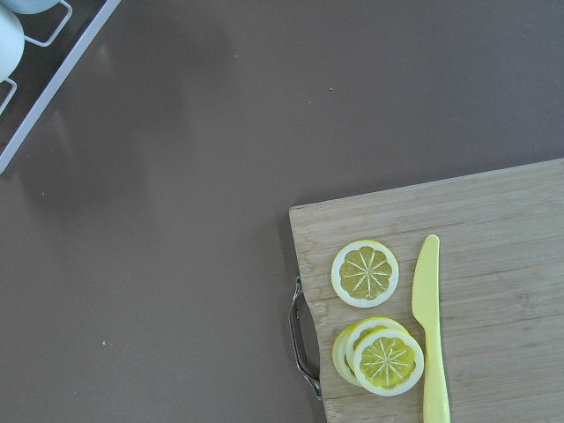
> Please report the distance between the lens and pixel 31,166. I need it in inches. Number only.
14.7
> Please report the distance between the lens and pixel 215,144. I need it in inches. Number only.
14.3
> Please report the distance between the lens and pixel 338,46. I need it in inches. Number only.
13.9
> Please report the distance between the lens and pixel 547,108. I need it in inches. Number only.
13.6
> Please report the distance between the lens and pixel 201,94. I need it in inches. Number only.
14.3
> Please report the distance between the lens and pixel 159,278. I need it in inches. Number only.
14.6
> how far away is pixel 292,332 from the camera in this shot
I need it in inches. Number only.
14.3
